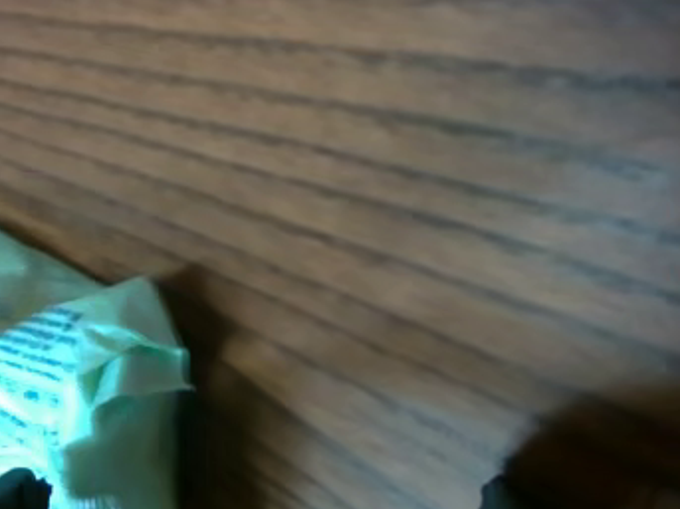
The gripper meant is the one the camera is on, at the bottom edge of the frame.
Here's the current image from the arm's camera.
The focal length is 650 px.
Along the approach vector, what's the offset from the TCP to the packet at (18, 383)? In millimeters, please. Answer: Roughly 29 millimeters.
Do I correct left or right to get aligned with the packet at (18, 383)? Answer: Left.
